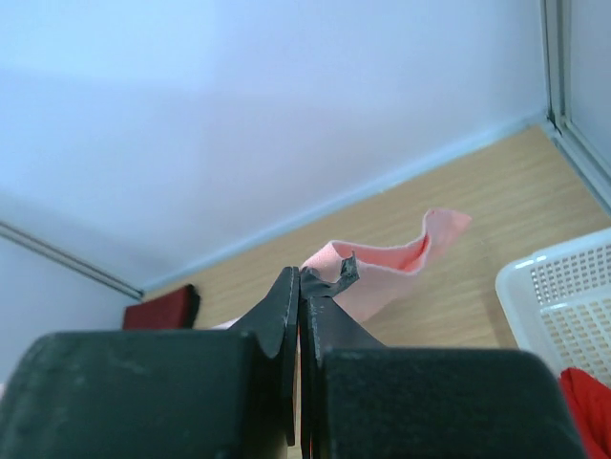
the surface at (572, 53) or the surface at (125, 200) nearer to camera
the surface at (572, 53)
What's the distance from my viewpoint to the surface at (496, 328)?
Roughly 577 millimetres from the viewpoint.
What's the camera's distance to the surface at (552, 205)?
Looks like 638 millimetres.
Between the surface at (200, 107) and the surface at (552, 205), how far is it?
It comes to 653 millimetres.
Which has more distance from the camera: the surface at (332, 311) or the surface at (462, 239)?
The surface at (462, 239), it's more distant.
